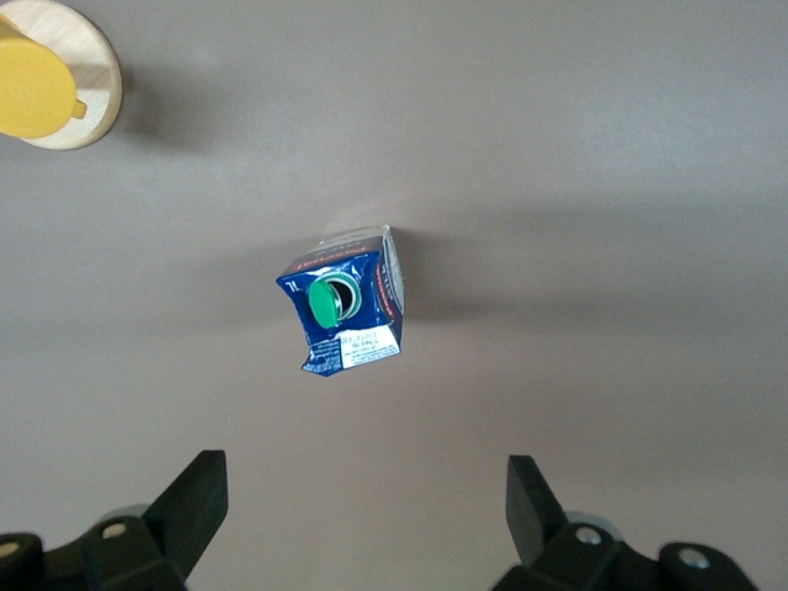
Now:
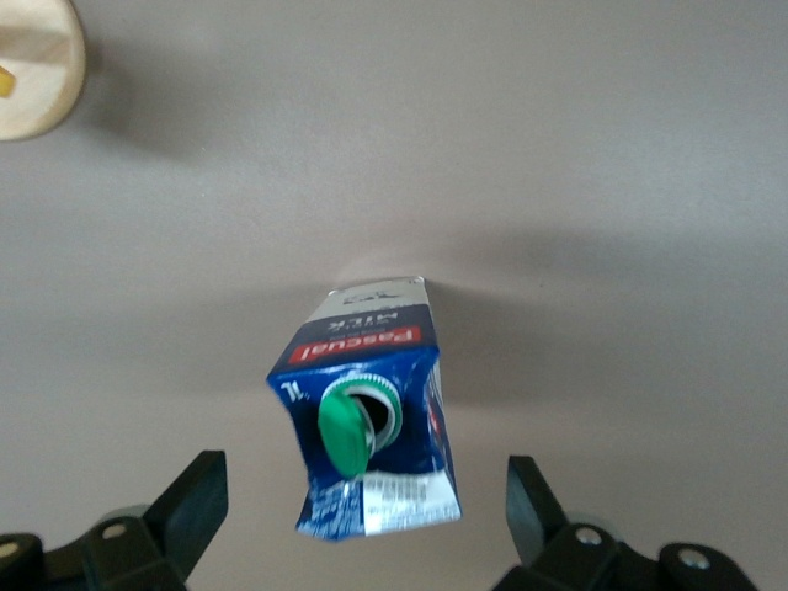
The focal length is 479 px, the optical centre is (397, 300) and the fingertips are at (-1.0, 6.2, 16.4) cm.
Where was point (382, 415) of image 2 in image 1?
[348, 295]
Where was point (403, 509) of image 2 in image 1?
[364, 350]
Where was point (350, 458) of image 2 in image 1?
[328, 317]
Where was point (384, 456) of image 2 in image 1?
[351, 321]
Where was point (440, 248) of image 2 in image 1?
[400, 202]
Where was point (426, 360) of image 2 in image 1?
[372, 259]
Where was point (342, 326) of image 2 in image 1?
[324, 252]
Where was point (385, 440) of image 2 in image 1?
[351, 310]
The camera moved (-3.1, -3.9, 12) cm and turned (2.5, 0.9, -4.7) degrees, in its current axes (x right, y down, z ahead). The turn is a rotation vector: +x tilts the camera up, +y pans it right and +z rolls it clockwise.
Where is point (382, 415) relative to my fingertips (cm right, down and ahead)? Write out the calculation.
Same point in image 1: (348, 295)
Lens distortion: small
Without the rotation = (348, 295) rotated by (-2.5, -0.9, 4.7) degrees = (340, 312)
Parallax in y = 312 - 415 = -103 px
Pixels from centre = 312 - 300 = 12 px
Depth = (focal length * move down - pixels from centre * move ahead) / parallax = (479 * (-3.9) - 12 * 12) / (-103) = (-1868.1 - 144) / (-103) = -2012.1 / (-103) = 19.5 cm
Right of the camera = (x - centre x) * depth / focal length = (382 - 397) * 19.5 / 479 = -0.6 cm
Down from the camera = (y - centre y) * depth / focal length = (415 - 300) * 19.5 / 479 = 4.7 cm
Offset = (right, down, depth) - fingertips = (-0.6, 4.7, 19.5) - (-1.0, 6.2, 16.4) = (0.4, -1.5, 3.1) cm
Between the fingers? no
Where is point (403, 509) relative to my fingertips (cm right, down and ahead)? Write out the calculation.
Same point in image 1: (364, 350)
Lens distortion: small
Without the rotation = (364, 350) rotated by (-2.5, -0.9, 4.7) degrees = (351, 368)
Parallax in y = 368 - 509 = -141 px
Pixels from centre = 368 - 300 = 68 px
Depth = (focal length * move down - pixels from centre * move ahead) / parallax = (479 * (-3.9) - 68 * 12) / (-141) = (-1868.1 - 816) / (-141) = -2684.1 / (-141) = 19.0 cm
Right of the camera = (x - centre x) * depth / focal length = (403 - 397) * 19.0 / 479 = 0.2 cm
Down from the camera = (y - centre y) * depth / focal length = (509 - 300) * 19.0 / 479 = 8.3 cm
Offset = (right, down, depth) - fingertips = (0.2, 8.3, 19.0) - (-1.0, 6.2, 16.4) = (1.2, 2.1, 2.6) cm
Between the fingers? no
